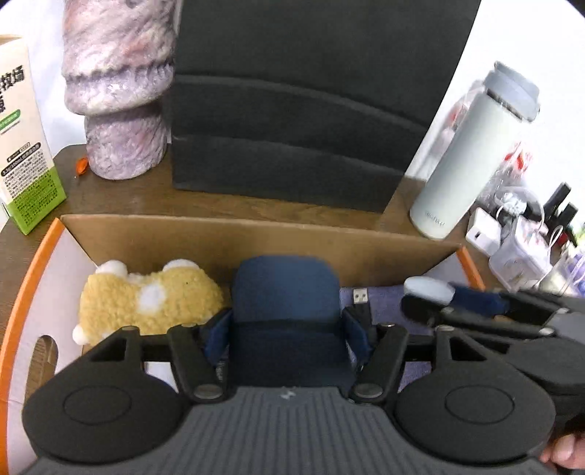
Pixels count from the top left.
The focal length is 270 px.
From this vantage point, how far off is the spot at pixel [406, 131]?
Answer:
Roughly 9.6 inches.
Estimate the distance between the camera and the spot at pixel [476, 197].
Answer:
About 10.6 inches from the camera.
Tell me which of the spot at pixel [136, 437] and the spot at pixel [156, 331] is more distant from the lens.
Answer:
The spot at pixel [156, 331] is more distant.
